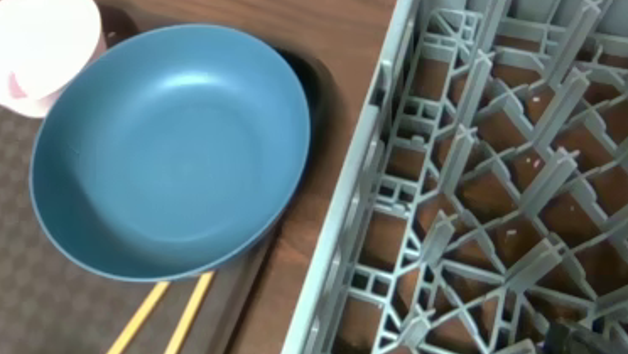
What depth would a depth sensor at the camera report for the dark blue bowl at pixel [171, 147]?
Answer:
42.0 cm
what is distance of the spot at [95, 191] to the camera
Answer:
40.1 cm
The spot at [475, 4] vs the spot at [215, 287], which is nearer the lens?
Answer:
the spot at [215, 287]
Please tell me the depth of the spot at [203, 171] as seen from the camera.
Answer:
41.0 cm
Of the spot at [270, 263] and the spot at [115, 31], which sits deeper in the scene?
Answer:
the spot at [115, 31]
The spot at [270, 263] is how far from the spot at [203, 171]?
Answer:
8.8 cm
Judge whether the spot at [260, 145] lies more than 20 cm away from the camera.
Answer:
yes
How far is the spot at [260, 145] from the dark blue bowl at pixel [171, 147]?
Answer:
7.2 cm
